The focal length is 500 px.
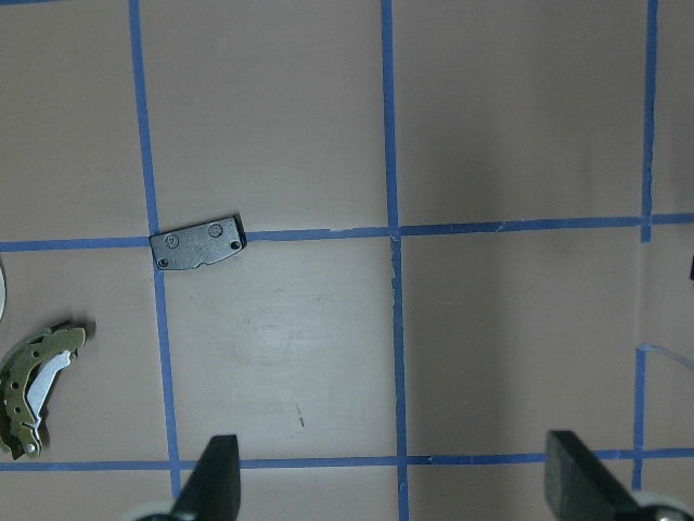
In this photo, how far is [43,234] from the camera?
0.50 meters

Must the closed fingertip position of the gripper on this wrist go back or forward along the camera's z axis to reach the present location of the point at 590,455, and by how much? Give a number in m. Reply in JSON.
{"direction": "back", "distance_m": 0.032}

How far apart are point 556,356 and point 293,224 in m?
0.29

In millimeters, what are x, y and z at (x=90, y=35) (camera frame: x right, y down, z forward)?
(-249, -214, 476)

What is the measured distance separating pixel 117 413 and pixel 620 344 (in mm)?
519

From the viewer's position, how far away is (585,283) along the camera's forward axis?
1.613 feet

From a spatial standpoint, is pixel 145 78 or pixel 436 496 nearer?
pixel 145 78

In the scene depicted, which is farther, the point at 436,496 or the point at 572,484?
the point at 436,496

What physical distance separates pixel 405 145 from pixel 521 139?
0.11m

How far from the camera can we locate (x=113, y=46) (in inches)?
18.76

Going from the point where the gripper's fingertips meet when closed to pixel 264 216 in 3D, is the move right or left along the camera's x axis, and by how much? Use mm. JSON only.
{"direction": "left", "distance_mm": 98}

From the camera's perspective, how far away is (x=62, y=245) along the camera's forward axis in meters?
0.50

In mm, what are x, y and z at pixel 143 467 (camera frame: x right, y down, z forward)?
(-221, 220, 531)

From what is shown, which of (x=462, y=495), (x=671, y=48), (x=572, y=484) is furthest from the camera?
(x=462, y=495)

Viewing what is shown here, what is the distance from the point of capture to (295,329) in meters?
0.51

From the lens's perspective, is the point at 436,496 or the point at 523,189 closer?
the point at 523,189

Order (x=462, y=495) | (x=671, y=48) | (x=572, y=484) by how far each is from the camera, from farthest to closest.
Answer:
1. (x=462, y=495)
2. (x=671, y=48)
3. (x=572, y=484)

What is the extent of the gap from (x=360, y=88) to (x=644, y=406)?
1.392 feet

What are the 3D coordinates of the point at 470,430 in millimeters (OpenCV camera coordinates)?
(121, 175, 514)

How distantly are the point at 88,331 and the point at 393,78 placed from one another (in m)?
0.40

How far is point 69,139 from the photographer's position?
0.49 meters

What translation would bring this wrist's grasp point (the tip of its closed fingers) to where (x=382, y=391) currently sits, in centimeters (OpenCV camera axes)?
(1.9, 7.6, 35.1)

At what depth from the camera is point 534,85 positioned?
469 millimetres

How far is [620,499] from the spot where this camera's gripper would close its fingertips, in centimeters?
6.9

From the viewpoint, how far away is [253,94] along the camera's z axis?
1.569 ft

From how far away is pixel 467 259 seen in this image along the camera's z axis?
1.616 ft

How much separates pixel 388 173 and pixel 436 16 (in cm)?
14.9
